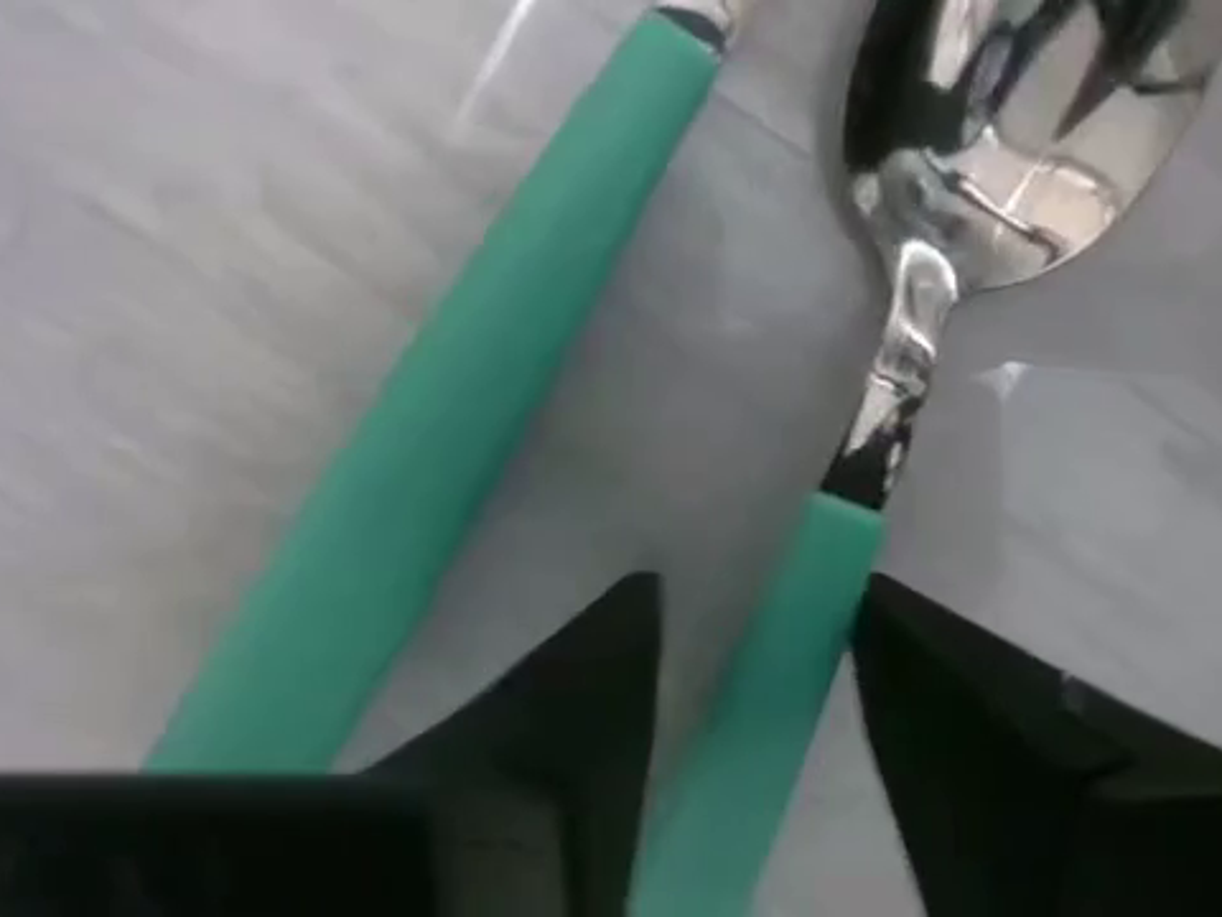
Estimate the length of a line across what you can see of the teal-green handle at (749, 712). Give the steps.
Physical span ≈ 1.1 cm
Edge pixels: (713, 698), (811, 736)
Span in pixels = √((811 - 713)² + (736 - 698)²) = 105 px
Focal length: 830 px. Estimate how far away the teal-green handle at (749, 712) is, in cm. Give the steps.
Depth = focal length · physical span / span in pixels = 830 · 1.1 / 105 = 8.7 cm
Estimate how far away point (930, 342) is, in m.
0.091
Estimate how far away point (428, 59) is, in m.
0.081
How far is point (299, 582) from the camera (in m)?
0.078
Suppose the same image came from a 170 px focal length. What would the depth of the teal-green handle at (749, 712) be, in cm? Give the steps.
Depth = focal length · physical span / span in pixels = 170 · 1.1 / 105 = 1.8 cm
